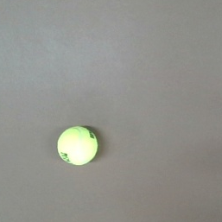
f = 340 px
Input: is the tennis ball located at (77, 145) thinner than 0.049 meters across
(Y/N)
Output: N
